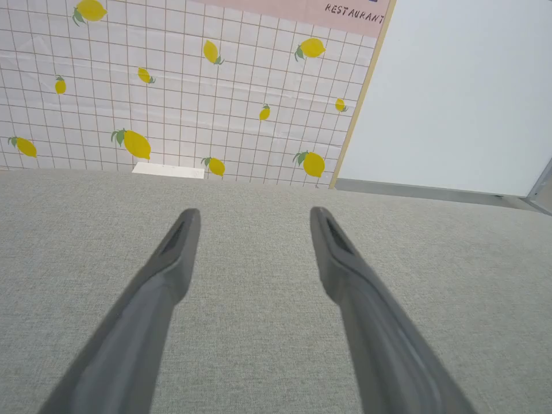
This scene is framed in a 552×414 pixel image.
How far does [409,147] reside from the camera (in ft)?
4.030

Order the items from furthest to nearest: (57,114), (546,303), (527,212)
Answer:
(57,114) > (527,212) > (546,303)

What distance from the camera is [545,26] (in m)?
1.048

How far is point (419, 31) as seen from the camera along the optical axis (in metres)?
0.980

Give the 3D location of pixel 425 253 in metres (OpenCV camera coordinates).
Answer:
(0.181, 0.056, 0.366)

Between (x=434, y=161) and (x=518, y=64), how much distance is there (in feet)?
1.490

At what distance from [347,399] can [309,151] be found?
0.833 metres

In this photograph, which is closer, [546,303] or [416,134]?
[546,303]

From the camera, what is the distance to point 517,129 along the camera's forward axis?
1.275 metres

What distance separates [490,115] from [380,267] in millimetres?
1252

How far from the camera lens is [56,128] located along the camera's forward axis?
76.5 cm

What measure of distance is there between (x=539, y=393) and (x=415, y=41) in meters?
1.081

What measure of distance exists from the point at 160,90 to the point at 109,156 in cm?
28.0

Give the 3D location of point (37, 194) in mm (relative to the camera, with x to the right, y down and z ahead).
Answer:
(-299, -15, 316)

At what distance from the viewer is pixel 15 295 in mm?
200

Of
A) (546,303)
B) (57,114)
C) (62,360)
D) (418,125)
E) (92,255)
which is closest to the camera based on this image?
(62,360)

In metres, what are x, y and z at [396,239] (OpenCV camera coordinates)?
(0.152, 0.041, 0.380)

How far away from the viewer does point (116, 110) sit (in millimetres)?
773

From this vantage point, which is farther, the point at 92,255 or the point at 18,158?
the point at 18,158

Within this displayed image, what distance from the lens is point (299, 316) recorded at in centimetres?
24.6

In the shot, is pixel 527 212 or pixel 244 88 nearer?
pixel 527 212

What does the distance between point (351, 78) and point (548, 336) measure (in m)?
0.768

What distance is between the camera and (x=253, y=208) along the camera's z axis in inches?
14.88
